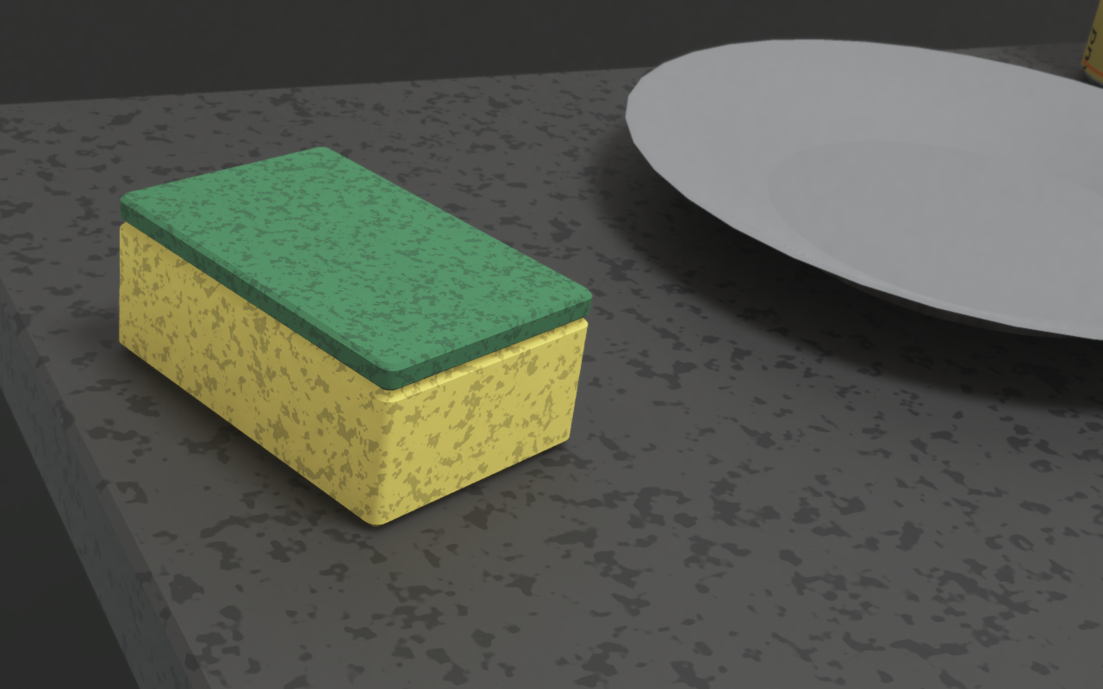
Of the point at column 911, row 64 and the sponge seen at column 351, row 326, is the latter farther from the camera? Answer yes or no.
No.
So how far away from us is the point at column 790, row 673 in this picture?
305 millimeters.
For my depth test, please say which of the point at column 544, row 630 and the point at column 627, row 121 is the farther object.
The point at column 627, row 121.
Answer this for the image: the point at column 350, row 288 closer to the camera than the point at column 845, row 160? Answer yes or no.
Yes.
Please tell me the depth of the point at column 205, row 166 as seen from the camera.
473 millimeters.
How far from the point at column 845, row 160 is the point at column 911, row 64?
72 millimeters.
